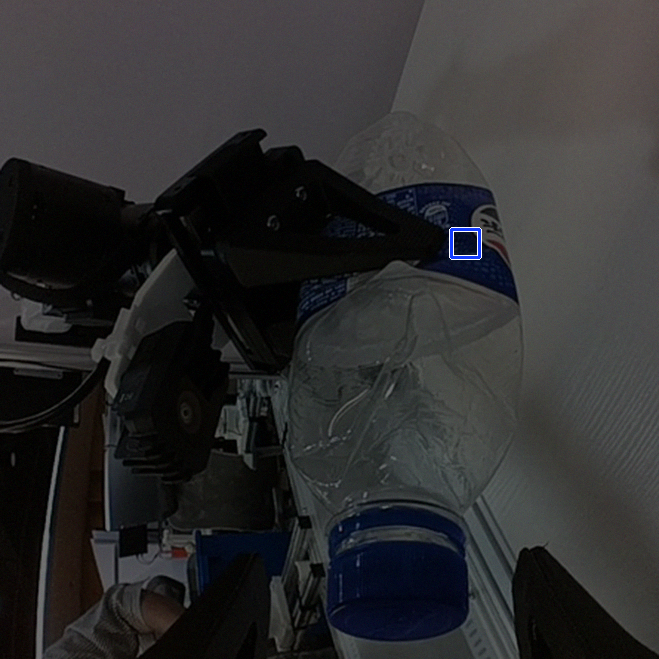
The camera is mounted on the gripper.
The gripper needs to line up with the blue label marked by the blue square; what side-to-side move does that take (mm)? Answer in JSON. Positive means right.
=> {"right_mm": 28}
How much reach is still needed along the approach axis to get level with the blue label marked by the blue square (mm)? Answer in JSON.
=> {"answer_mm": 106}
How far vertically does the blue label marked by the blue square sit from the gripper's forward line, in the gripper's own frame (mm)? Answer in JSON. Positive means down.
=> {"down_mm": -38}
